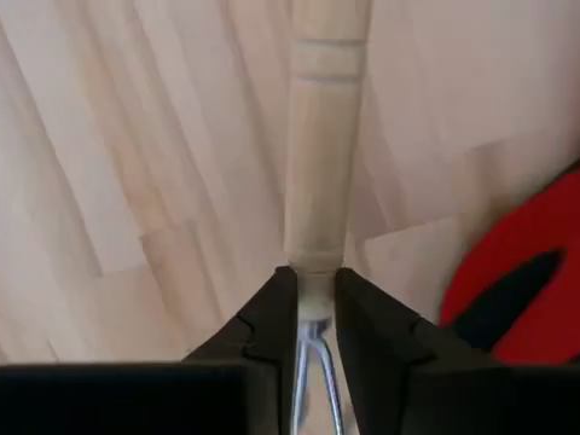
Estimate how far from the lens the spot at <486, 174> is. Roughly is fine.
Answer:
167 millimetres.
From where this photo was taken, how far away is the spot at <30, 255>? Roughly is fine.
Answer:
179 millimetres.
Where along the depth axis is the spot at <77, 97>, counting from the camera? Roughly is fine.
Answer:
165 millimetres.
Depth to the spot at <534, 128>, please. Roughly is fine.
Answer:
163 millimetres.
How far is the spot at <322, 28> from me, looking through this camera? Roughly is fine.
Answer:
89 millimetres.
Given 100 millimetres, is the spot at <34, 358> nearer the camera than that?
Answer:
No.
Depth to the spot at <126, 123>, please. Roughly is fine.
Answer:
167 millimetres.
